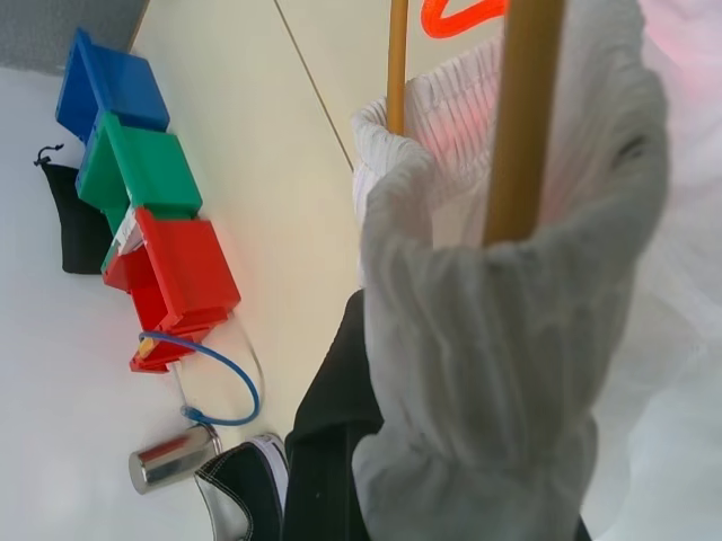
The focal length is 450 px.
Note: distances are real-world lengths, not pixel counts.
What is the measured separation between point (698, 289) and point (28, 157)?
80.6 cm

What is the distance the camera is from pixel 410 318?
74 millimetres

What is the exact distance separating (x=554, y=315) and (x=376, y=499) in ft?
0.143

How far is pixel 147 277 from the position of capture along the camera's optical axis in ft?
1.897

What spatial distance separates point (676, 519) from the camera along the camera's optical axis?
208 millimetres

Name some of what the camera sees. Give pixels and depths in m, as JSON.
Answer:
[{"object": "black shoe", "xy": [244, 495], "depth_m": 0.424}]

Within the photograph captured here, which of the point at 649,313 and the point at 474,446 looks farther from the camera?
the point at 649,313

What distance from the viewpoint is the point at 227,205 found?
504 mm

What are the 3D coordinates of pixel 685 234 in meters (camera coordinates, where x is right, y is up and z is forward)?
(0.139, 0.016, 0.188)

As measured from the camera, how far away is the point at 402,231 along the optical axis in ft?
0.287

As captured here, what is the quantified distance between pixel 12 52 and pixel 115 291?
0.400m

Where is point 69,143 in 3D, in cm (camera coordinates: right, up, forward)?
(-46.0, 20.5, 69.2)

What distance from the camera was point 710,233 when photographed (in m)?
0.183

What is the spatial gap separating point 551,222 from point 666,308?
0.451ft

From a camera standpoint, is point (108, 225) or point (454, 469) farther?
point (108, 225)

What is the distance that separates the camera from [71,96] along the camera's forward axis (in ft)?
2.092

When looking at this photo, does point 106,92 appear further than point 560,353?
Yes

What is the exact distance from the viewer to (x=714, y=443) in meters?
0.189
